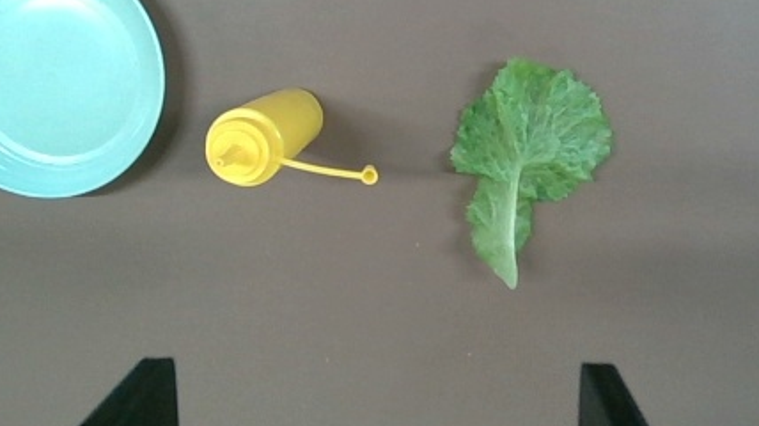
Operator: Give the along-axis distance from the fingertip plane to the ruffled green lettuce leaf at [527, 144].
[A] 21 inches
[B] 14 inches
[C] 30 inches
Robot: [B] 14 inches
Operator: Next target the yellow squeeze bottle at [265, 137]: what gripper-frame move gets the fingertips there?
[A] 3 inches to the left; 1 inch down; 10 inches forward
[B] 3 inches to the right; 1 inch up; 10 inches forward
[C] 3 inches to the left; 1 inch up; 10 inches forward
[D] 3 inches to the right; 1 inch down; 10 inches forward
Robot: [C] 3 inches to the left; 1 inch up; 10 inches forward
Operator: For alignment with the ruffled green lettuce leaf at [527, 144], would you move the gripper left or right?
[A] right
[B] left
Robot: [A] right
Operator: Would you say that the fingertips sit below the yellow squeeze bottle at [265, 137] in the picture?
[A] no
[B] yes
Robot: [B] yes
